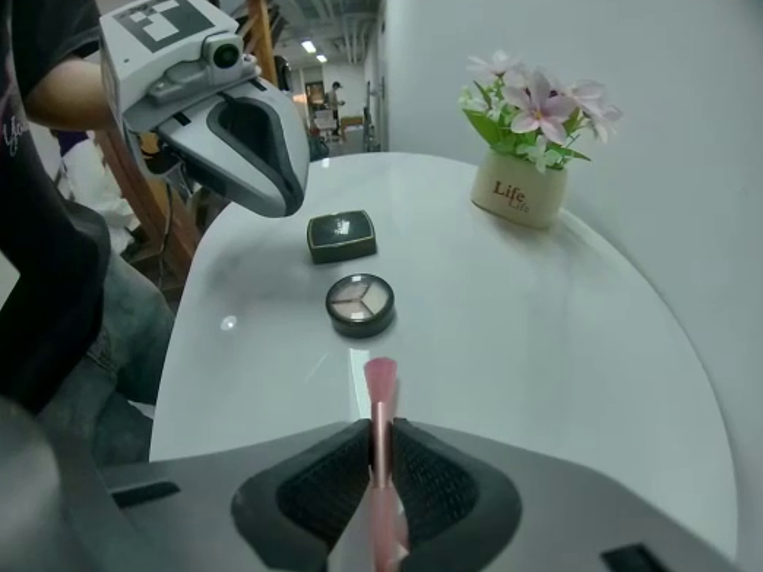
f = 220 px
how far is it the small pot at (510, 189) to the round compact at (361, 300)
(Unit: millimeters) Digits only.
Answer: 232
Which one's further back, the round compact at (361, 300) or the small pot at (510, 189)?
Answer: small pot
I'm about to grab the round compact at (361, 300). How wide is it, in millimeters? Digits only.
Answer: 46
